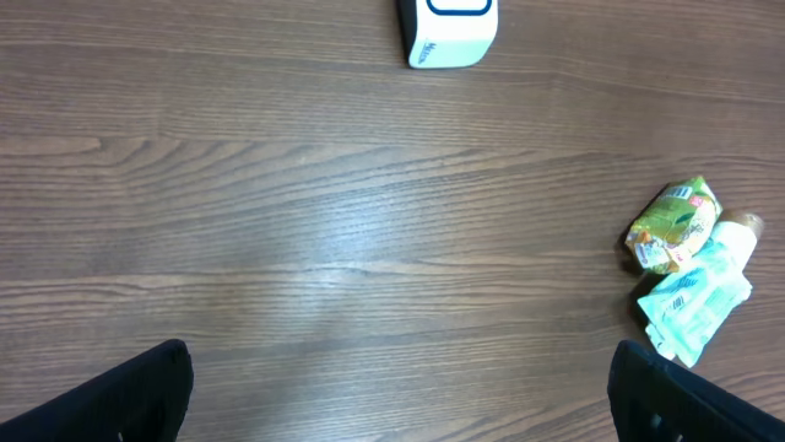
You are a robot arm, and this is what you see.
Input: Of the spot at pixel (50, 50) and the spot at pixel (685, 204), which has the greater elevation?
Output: The spot at pixel (685, 204).
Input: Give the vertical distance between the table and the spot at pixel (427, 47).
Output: 0.037 metres.
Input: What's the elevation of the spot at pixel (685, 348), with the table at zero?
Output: 0.056 metres.
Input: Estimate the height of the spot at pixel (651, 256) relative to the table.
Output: 0.040 metres.
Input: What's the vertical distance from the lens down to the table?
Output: 0.391 metres.
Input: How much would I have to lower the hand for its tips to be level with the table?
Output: 0.295 metres.
